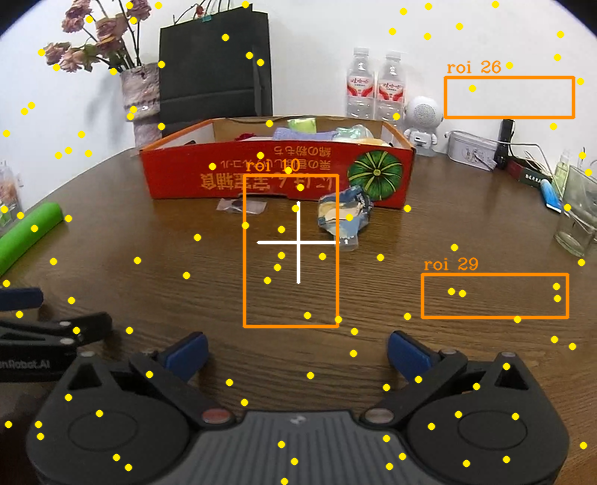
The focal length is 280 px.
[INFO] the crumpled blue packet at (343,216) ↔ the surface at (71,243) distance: 0.320m
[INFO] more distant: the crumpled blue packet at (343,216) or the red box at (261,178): The red box
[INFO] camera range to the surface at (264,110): 0.562m
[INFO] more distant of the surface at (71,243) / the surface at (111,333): The surface at (71,243)
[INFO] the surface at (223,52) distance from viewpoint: 0.431m
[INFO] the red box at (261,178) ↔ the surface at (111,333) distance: 0.219m
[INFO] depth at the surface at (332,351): 0.154m
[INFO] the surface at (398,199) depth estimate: 0.287m
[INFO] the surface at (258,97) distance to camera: 0.501m
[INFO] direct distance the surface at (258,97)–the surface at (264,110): 0.061m
